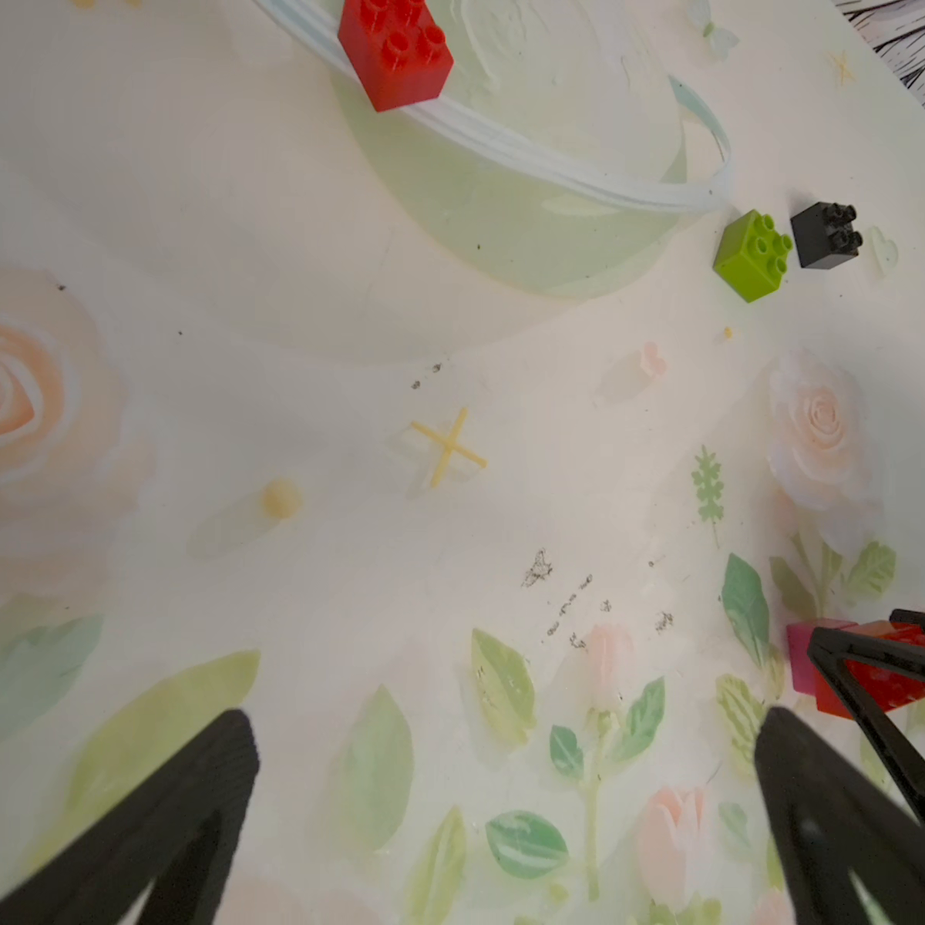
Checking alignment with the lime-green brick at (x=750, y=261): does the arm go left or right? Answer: Right
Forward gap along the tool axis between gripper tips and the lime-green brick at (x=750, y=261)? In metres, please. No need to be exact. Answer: 0.23 metres
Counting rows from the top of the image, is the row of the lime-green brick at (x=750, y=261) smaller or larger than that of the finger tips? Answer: Smaller
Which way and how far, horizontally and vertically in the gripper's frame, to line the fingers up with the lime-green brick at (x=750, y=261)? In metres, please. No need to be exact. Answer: 0.13 metres right, then 0.05 metres up
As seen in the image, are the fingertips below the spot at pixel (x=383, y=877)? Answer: No
